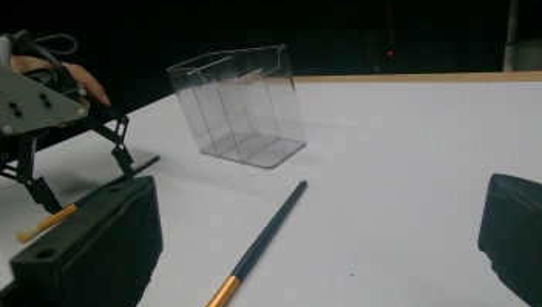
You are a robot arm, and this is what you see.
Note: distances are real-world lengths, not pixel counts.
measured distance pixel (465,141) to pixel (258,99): 18.3 centimeters.
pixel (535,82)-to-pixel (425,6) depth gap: 127.2 centimeters.
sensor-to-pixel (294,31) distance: 160.4 centimeters.
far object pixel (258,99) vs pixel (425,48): Pixel (425,48).
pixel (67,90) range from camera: 32.4 centimeters.
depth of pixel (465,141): 28.1 centimeters.
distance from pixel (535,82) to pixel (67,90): 48.1 centimeters.
